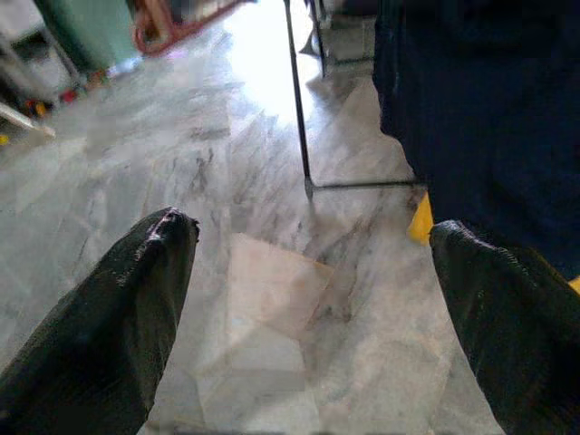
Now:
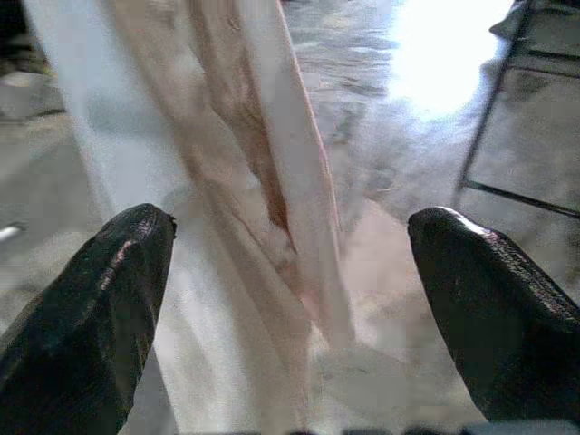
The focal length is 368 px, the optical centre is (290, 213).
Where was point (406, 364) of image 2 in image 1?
[309, 371]
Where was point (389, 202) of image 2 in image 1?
[254, 229]
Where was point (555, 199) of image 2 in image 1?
[386, 177]
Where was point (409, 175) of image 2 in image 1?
[266, 198]
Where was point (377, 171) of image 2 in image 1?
[238, 205]
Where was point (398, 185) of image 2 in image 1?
[259, 211]
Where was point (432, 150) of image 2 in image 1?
[281, 169]
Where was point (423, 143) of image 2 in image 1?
[272, 166]
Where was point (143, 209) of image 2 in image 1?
on the gripper
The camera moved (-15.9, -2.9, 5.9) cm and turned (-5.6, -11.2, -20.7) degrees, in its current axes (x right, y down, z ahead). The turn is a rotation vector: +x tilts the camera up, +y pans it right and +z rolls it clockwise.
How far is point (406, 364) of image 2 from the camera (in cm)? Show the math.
Match in image 1: (309, 371)
Lens distortion: small
Corrected for the turn = (309, 371) rotated by (5.6, 11.2, 20.7) degrees = (329, 342)
Parallax in x = 329 - 406 = -77 px
Pixels from centre = 329 - 290 = 39 px
Depth = (focal length · move right - pixels from centre · move ahead) / parallax = (368 · (-15.9) - 39 · 5.9) / (-77) = (-5851.2 - 230.1) / (-77) = -6081.3 / (-77) = 79.0 cm
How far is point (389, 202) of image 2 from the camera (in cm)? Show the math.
Match in image 1: (254, 229)
Lens distortion: small
Corrected for the turn = (254, 229) rotated by (5.6, 11.2, 20.7) degrees = (328, 193)
Parallax in x = 328 - 389 = -61 px
Pixels from centre = 328 - 290 = 38 px
Depth = (focal length · move right - pixels from centre · move ahead) / parallax = (368 · (-15.9) - 38 · 5.9) / (-61) = (-5851.2 - 224.2) / (-61) = -6075.4 / (-61) = 99.6 cm
